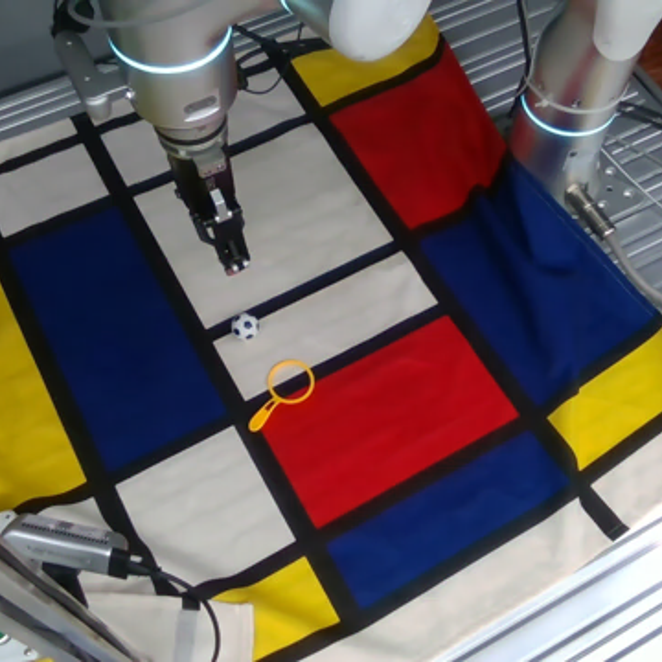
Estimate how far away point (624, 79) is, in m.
1.017
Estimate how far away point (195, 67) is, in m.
0.689
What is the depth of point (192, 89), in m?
0.703
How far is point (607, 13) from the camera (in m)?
0.892
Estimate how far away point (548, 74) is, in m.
1.022
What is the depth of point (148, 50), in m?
0.659
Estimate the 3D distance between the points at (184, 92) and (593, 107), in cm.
55.2
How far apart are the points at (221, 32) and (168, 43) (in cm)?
5.1
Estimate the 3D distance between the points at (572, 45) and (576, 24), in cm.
2.6
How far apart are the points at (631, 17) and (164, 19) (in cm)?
52.3
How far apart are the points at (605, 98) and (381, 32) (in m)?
0.490
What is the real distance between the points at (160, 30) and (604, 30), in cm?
51.1
